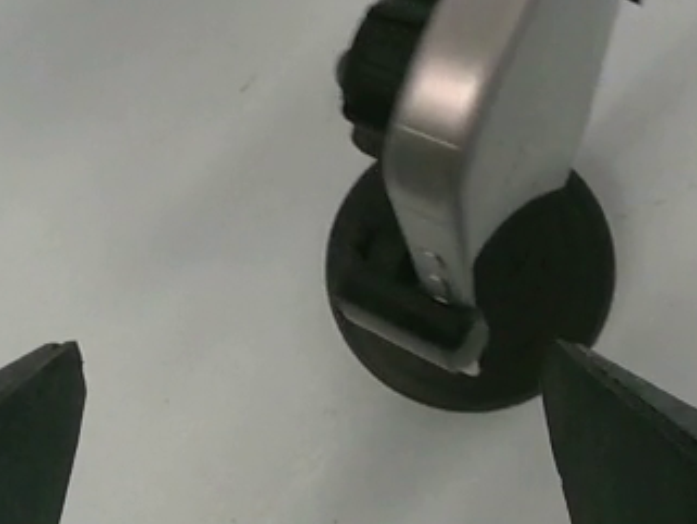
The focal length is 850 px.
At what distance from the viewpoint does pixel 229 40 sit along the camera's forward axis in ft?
1.23

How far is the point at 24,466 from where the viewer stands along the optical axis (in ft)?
0.39

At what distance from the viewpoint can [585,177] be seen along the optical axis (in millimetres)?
343

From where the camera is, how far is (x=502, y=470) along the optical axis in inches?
12.86

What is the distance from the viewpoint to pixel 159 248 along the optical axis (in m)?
0.36

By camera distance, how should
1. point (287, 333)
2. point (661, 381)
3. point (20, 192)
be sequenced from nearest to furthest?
point (661, 381)
point (287, 333)
point (20, 192)

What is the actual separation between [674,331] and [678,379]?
18mm

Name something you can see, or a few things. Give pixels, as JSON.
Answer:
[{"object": "phone", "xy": [537, 18]}]

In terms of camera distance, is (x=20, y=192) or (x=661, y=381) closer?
(x=661, y=381)

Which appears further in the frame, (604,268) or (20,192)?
(20,192)

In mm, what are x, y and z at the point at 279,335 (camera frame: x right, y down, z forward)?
(-29, 30, 348)

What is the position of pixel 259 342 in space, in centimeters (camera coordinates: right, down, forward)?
(-3.7, 3.3, 34.8)

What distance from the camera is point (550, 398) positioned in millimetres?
149

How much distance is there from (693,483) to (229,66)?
0.31 meters

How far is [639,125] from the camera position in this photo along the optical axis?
0.34 meters

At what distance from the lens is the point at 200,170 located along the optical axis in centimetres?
36.5

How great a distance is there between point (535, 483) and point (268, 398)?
10.9 cm

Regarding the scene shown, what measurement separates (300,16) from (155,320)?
14.6cm
